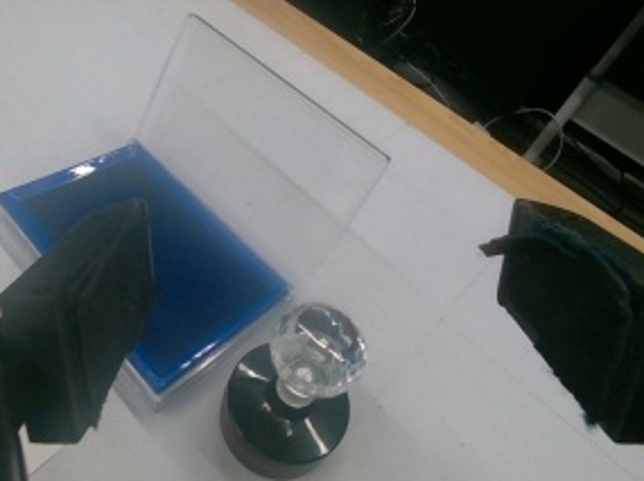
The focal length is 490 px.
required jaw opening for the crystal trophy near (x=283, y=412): 0.049 meters
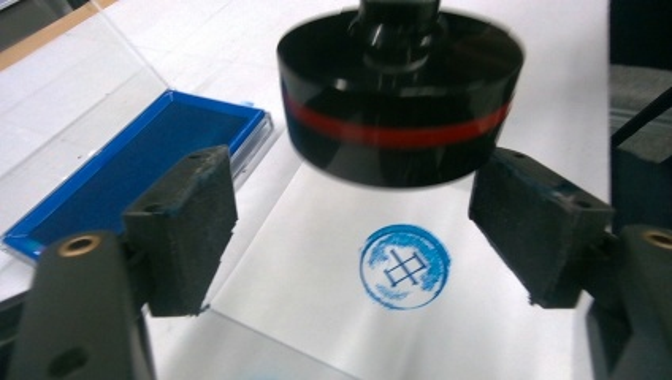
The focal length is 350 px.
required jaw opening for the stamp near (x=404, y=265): 0.041 meters
